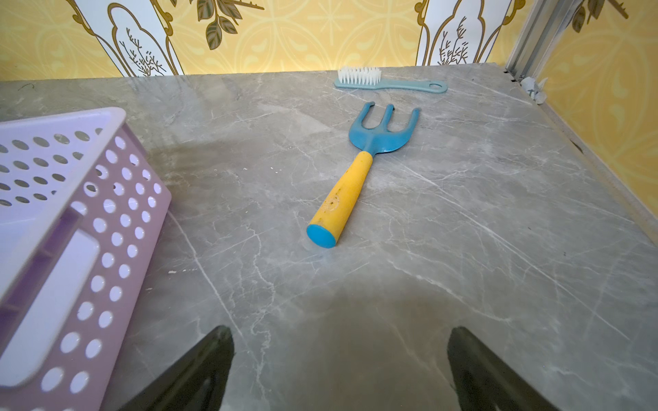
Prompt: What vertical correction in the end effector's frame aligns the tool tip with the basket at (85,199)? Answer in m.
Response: 0.032 m up

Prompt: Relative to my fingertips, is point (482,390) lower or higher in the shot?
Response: lower

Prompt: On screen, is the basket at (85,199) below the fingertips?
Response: no

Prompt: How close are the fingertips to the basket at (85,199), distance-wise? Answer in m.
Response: 0.157 m

